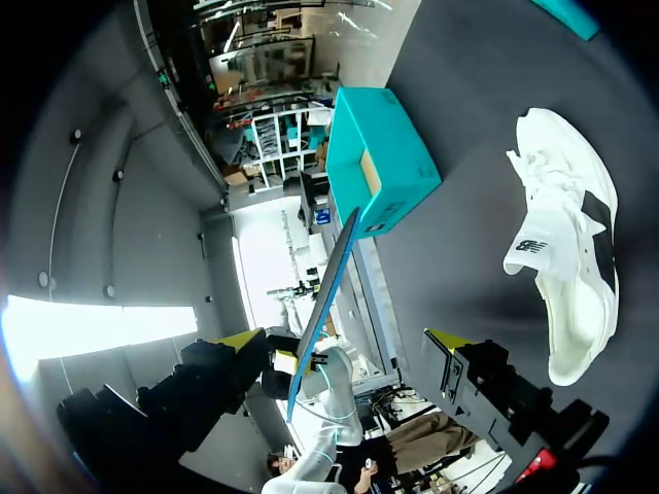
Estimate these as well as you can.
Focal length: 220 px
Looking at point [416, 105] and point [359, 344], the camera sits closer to point [416, 105].
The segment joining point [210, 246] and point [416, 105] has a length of 5.05 m.
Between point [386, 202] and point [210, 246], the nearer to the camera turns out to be point [386, 202].
